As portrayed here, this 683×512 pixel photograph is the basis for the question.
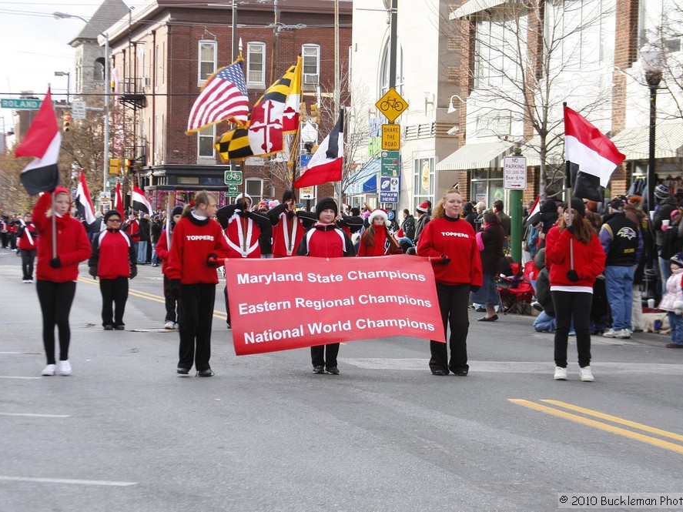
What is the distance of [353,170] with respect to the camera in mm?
44529

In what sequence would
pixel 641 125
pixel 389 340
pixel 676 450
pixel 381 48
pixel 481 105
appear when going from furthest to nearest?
pixel 381 48 > pixel 481 105 > pixel 641 125 > pixel 389 340 > pixel 676 450

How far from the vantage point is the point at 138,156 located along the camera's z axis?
64441 mm

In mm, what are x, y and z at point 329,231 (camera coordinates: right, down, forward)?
(-131, -279, 11415)

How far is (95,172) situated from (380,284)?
55.2m

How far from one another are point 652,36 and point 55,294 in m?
17.6

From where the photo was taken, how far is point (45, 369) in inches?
421

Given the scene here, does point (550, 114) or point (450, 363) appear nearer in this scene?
point (450, 363)

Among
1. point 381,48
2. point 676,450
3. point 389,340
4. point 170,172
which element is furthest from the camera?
point 170,172

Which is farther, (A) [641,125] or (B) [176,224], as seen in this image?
(A) [641,125]

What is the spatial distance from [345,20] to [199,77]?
10.1 meters

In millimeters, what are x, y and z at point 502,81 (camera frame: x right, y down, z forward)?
(4835, -5228, 30211)

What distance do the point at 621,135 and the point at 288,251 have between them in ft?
45.4

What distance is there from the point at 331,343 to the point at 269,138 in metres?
8.88

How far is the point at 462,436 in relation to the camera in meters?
7.68

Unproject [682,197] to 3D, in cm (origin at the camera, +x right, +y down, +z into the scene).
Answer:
(578, -99, 1703)

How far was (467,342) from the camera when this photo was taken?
47.9ft

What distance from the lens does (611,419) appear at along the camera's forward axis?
8.51 m

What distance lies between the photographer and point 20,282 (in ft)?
91.7

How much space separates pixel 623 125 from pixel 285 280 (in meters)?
17.6

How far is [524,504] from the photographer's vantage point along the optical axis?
5.84 metres

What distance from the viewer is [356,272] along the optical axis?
1126 centimetres

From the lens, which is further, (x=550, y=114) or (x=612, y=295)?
(x=550, y=114)
